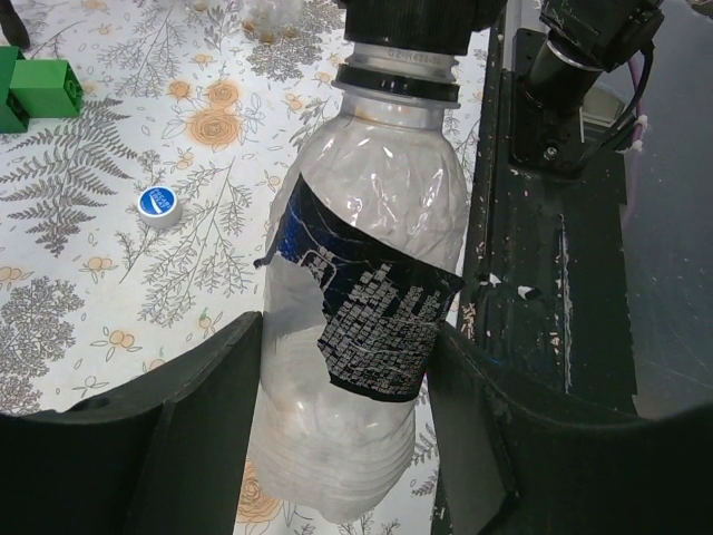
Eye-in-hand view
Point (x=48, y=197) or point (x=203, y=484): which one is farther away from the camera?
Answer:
point (x=48, y=197)
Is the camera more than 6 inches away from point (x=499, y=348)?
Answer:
yes
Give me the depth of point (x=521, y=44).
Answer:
19.0 inches
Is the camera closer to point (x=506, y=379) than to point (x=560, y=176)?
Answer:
yes
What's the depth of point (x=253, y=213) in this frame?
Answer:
13.8 inches
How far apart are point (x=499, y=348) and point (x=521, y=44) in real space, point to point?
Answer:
14.0 inches
